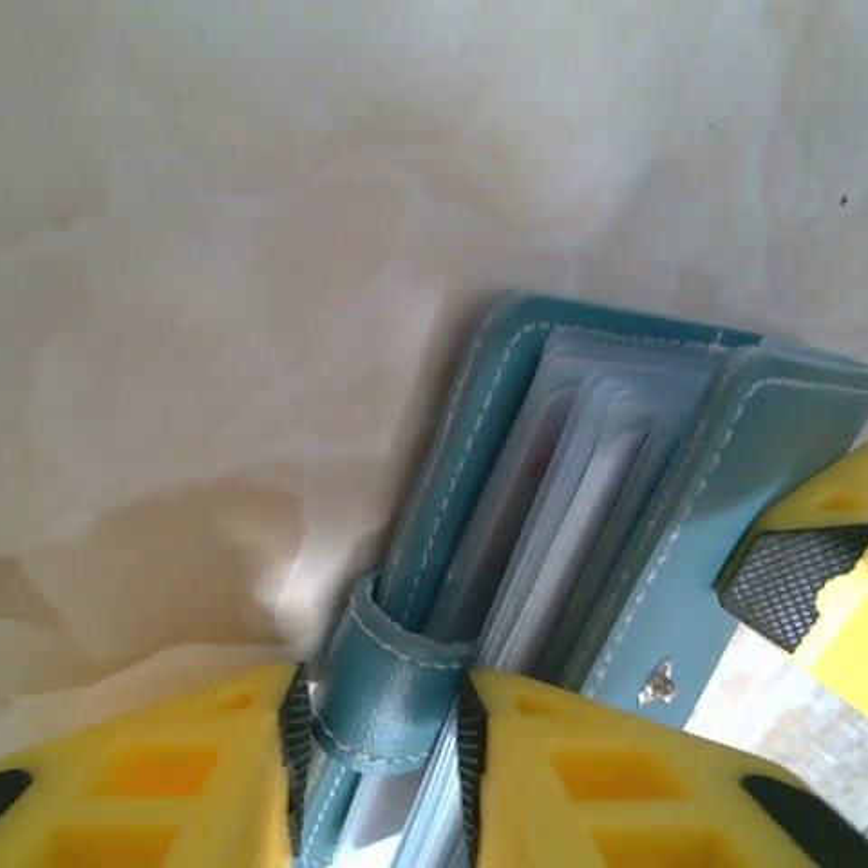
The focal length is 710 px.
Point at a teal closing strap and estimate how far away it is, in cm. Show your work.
Location: (387, 688)
Endpoints: (328, 656), (449, 705)
Apparent span = sqrt((449 - 328)^2 + (705 - 656)^2) = 131 px
Physical span ≈ 1.7 cm
Depth = focal length * physical span / apparent span = 710 * 1.7 / 131 = 9.2 cm
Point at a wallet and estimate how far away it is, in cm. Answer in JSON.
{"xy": [613, 443], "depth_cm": 7.8}
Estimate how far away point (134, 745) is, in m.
0.069
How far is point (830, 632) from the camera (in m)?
0.102
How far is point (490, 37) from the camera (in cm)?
6.7
